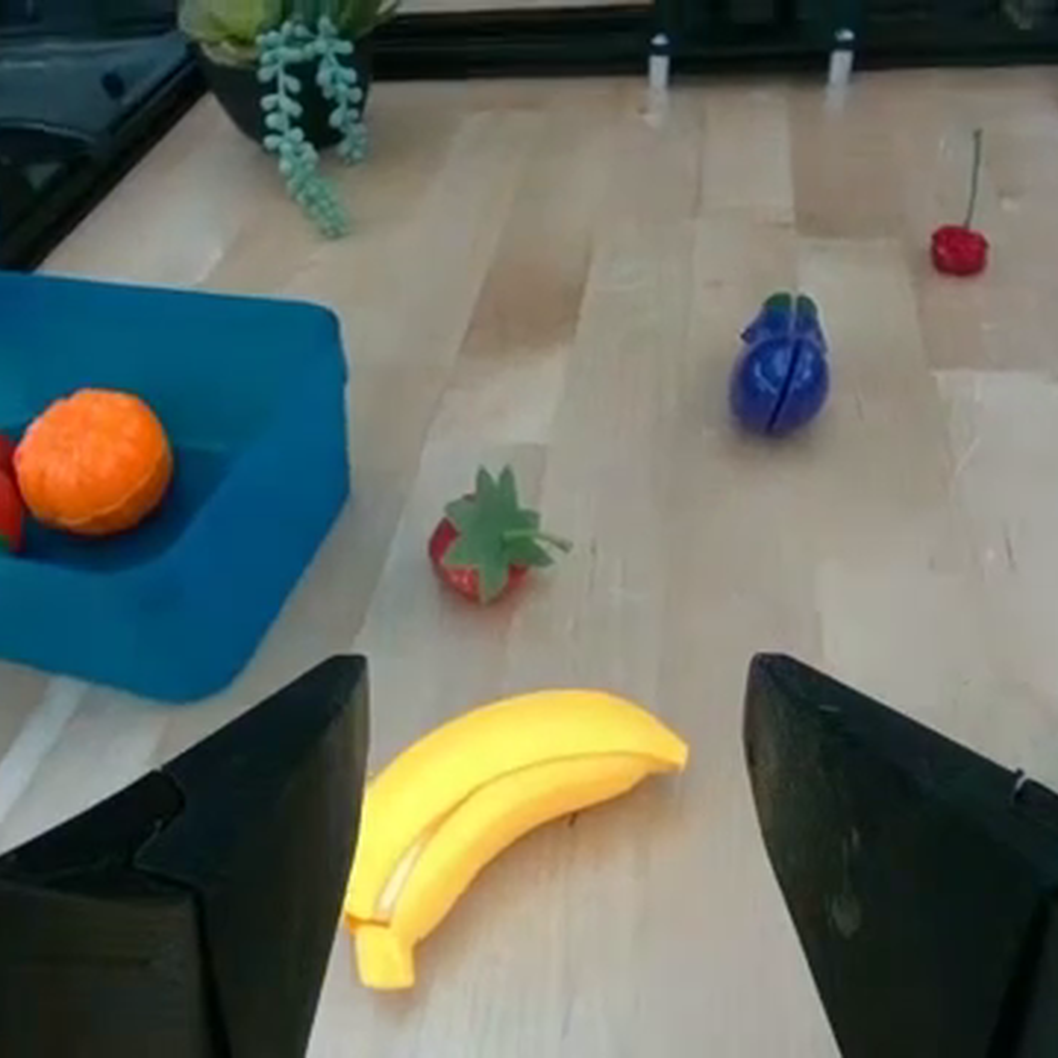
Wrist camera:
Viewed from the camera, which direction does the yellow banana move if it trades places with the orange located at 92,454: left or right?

left

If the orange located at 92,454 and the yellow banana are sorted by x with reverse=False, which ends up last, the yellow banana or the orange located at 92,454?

the yellow banana

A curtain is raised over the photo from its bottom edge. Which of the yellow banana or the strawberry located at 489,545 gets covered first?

the yellow banana

